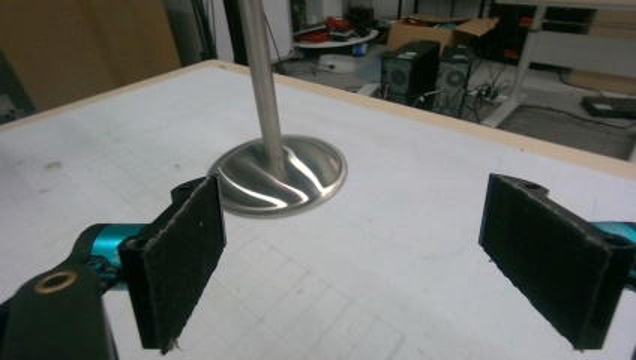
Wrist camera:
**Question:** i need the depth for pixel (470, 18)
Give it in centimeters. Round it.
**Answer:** Roughly 269 centimeters from the viewpoint.

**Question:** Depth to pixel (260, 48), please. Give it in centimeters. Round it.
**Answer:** Pixel (260, 48) sits about 27 centimeters away.

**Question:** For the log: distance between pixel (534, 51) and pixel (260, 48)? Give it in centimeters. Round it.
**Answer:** About 185 centimeters, straight-line.

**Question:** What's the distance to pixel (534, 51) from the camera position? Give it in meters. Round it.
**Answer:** I'd estimate 1.62 meters.

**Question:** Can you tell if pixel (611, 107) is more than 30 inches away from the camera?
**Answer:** yes

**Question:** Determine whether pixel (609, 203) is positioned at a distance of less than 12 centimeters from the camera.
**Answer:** no

